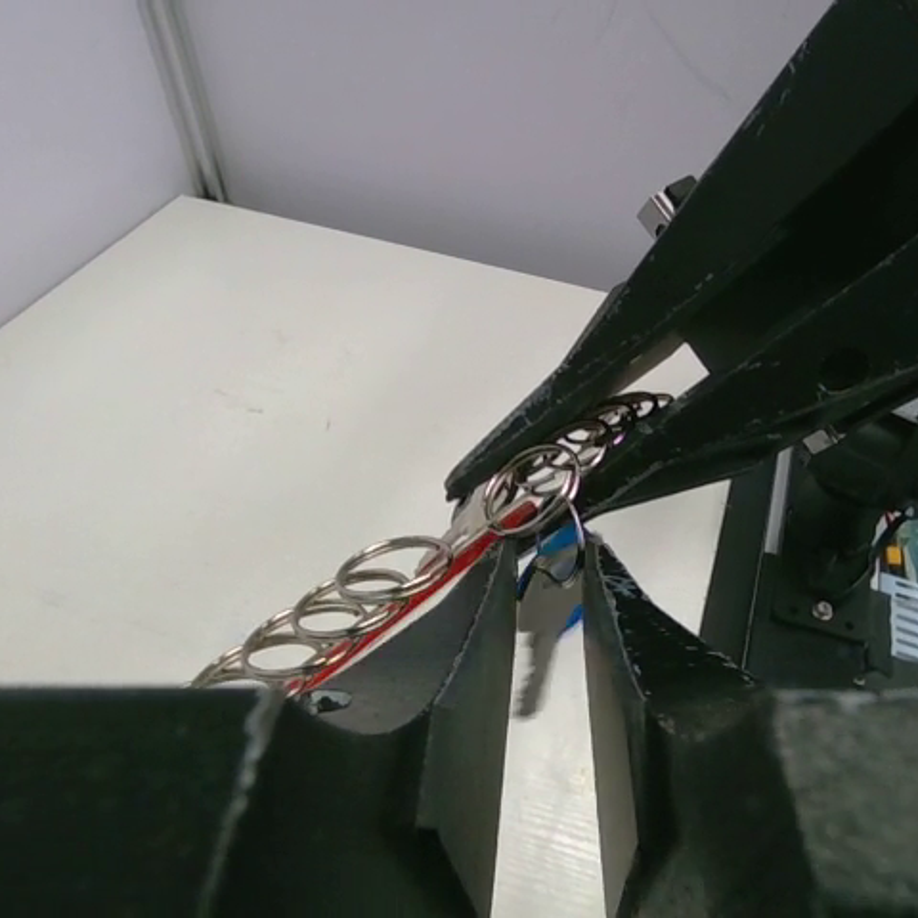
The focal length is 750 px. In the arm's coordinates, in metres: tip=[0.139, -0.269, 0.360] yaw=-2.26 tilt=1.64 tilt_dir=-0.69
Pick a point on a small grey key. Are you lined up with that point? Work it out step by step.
Small grey key: at (547, 603)
Going straight down, the gripper lands: below the picture
Gap right in the picture ≈ 0.016 m
Gap up in the picture ≈ 0.213 m
Picture right, in the arm's axes = (cos(yaw), sin(yaw)) = (cos(-2.26), sin(-2.26)) = (-0.636, -0.772)
Picture up, in the arm's axes = (-sin(yaw), cos(yaw)) = (0.772, -0.636)
Move = gap right * picture right + gap up * picture up = 0.016 * (-0.636, -0.772) + 0.213 * (0.772, -0.636) = (0.154, -0.148) m
New position = tip + move = (0.139, -0.269) + (0.154, -0.148) = (0.293, -0.417) m
Distance to move = sqrt(0.154^2 + (-0.148)^2) = 0.214 m
Lined up (within 0.02 m)? 0.214 >= 0.02, so no
